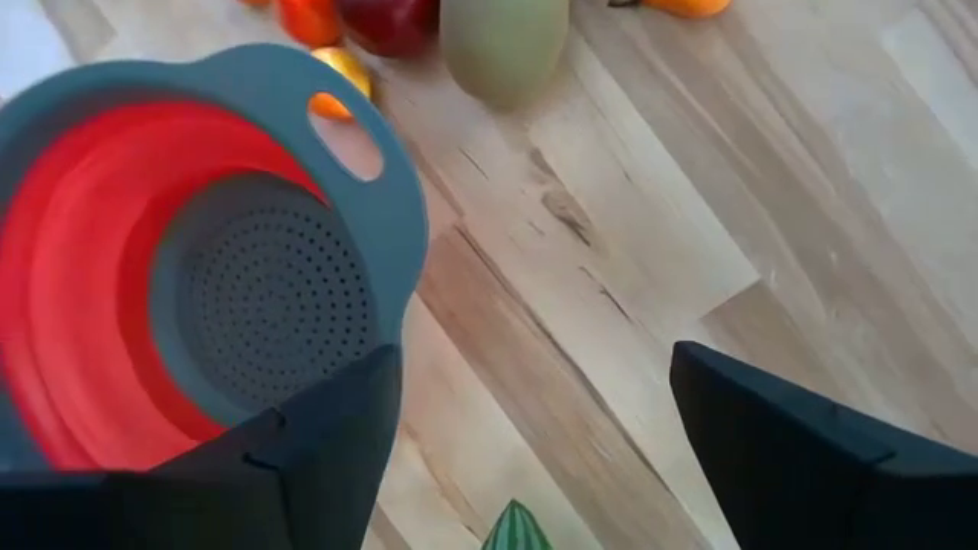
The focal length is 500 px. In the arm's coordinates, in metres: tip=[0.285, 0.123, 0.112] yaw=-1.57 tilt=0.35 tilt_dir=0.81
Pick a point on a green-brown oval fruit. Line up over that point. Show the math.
Green-brown oval fruit: at (505, 35)
Spot straight below the gripper: (591, 284)
Error right in the image ≈ -0.030 m
Error up in the image ≈ 0.098 m
Image right, in the arm's axes = (cos(yaw), sin(yaw)) = (cos(-1.57), sin(-1.57)) = (0.001, -1.000)
Image up, in the arm's axes = (-sin(yaw), cos(yaw)) = (1.000, 0.001)
Move = error right * image right + error up * image up = -0.030 * (0.001, -1.000) + 0.098 * (1.000, 0.001) = (0.098, 0.030) m
Goal = tip + move = (0.285, 0.123) + (0.098, 0.030) = (0.383, 0.153) m
Length of the move = sqrt(0.098^2 + 0.030^2) = 0.102 m
Lined up before moving (within 0.02 m)? 0.102 >= 0.02, so no
